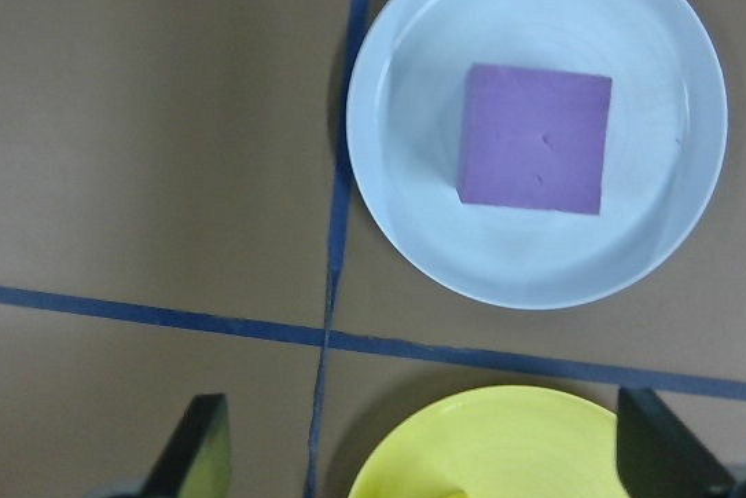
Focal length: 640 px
For my lab report, what is the width of the purple foam cube?
0.061 m
Can you tell me which is farther away, the pale blue round plate or the purple foam cube?
the pale blue round plate
Could you work out the distance between the pale blue round plate located at [656, 216] and the purple foam cube located at [535, 138]?
0.105 m
